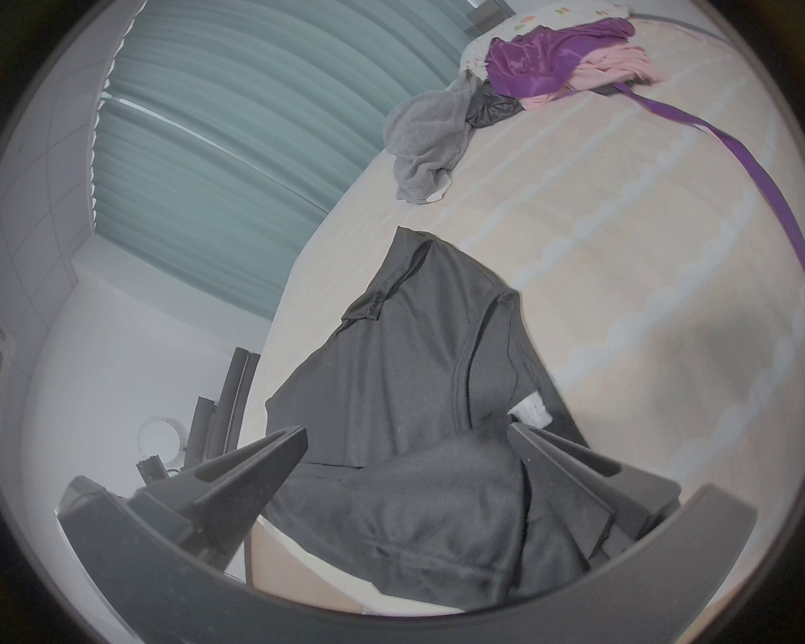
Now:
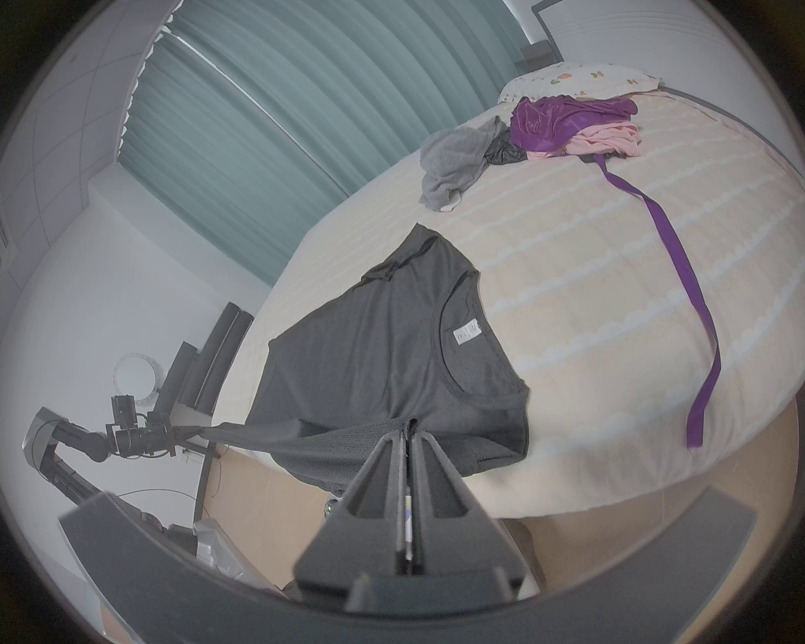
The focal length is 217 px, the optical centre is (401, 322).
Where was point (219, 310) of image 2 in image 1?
[228, 356]
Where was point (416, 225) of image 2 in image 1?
[399, 230]
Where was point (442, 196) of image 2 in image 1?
[424, 180]
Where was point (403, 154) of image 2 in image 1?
[374, 154]
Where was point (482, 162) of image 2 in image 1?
[465, 128]
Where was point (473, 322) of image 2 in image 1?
[533, 400]
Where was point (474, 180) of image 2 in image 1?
[462, 152]
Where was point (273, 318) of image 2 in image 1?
[270, 370]
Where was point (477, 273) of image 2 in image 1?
[515, 296]
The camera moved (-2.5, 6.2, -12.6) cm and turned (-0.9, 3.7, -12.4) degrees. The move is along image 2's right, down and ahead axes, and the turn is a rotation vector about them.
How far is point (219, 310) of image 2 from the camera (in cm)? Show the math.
Same point in image 1: (228, 356)
Lens distortion: too large to triangulate
Depth by eye: about 195.5 cm
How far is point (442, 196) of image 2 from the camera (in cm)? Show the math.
Same point in image 1: (424, 180)
Lens distortion: too large to triangulate
Depth by eye: about 40.5 cm
